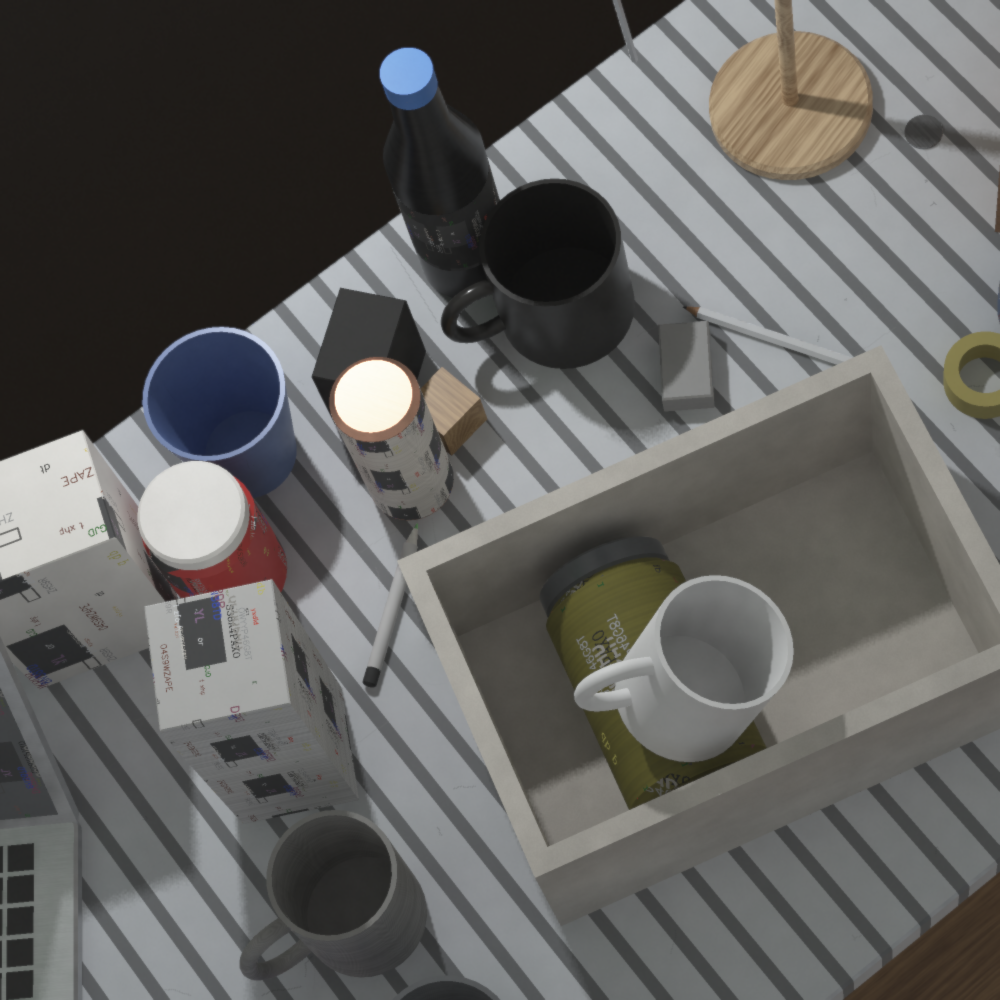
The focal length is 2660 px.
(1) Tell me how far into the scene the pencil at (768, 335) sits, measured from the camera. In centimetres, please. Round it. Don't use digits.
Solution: One hundred sixty-four centimetres.
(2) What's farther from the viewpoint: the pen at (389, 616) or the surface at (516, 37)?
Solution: The surface at (516, 37).
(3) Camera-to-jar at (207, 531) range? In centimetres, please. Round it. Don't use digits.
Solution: One hundred fifty-three centimetres.
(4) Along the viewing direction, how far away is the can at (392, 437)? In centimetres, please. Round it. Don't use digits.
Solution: One hundred fifty-one centimetres.
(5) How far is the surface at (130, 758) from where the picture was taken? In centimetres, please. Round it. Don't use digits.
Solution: One hundred sixty centimetres.
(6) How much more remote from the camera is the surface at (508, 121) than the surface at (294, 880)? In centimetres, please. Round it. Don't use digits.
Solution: Ninety-one centimetres.
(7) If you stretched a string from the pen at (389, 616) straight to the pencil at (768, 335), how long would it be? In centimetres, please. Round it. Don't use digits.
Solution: Twenty-nine centimetres.
